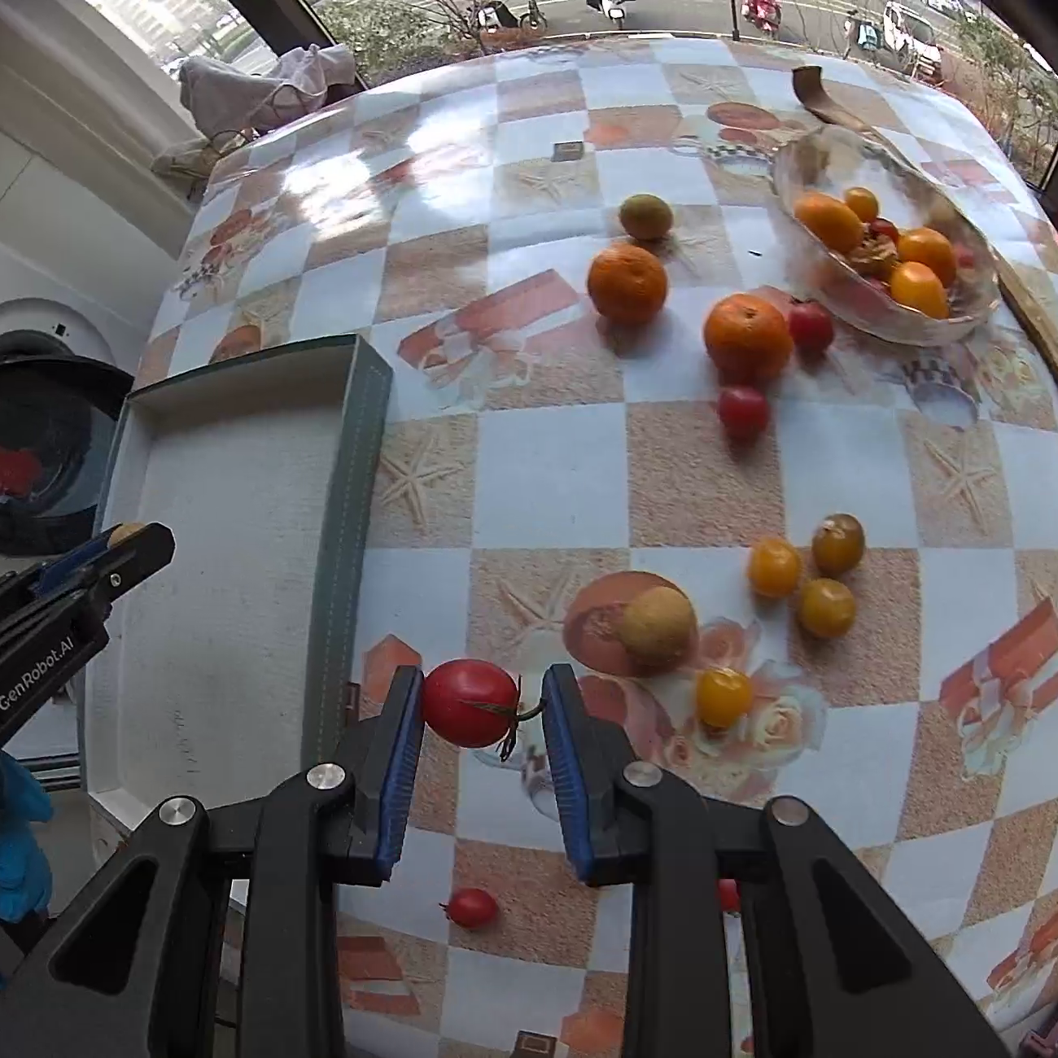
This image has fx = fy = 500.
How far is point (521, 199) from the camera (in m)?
0.24
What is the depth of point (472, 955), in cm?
17.9
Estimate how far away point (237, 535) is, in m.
0.26
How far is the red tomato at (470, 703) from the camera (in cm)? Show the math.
Real size: about 2.1 cm
Endpoints: (470, 659), (470, 747)
Apparent size = 747 - 659 = 88 px
Distance from the camera = focal length * real size / apparent size = 500 * 2.1 / 88 = 11.9 cm
